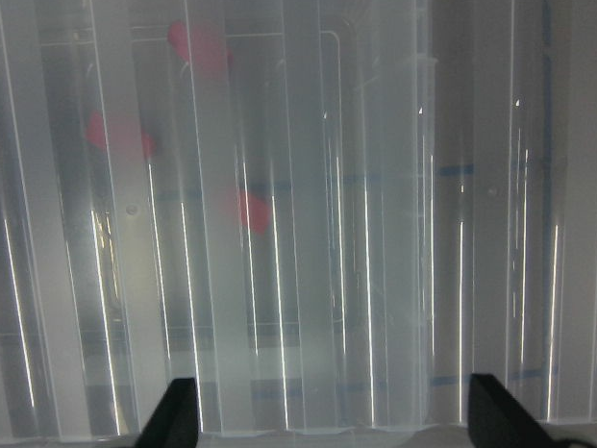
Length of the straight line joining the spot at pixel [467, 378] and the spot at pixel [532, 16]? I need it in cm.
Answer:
40.0 cm.
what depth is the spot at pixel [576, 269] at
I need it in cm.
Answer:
49.4 cm.
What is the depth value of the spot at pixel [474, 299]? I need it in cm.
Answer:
50.0 cm.
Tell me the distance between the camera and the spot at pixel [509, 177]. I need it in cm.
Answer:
47.9 cm.
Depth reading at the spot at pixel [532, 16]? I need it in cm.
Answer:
45.4 cm.
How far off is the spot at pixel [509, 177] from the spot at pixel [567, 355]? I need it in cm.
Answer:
22.1 cm.
